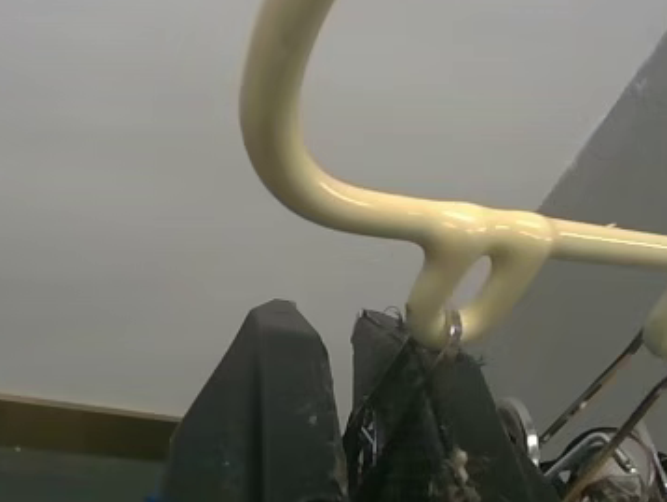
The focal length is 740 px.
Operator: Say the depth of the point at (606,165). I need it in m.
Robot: 0.825 meters
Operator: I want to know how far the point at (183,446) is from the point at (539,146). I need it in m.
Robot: 0.793 meters
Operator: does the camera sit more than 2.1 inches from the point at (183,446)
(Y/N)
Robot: Y
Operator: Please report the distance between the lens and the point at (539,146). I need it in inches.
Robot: 32.2 inches
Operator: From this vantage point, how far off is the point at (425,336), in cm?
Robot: 8.5 centimeters
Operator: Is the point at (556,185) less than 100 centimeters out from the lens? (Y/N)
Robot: Y
